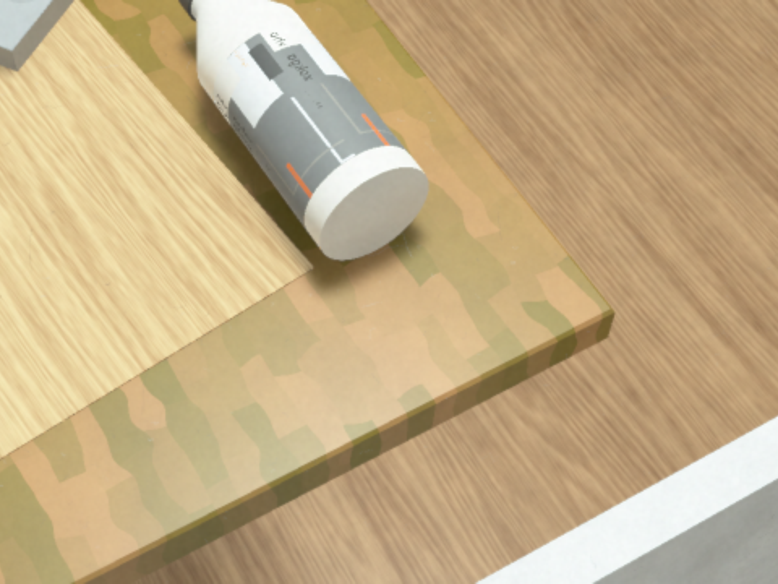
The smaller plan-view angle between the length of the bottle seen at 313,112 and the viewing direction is 34 degrees.
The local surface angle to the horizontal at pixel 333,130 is 6 degrees.
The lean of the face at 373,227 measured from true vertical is 0 degrees.
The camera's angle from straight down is 33 degrees.
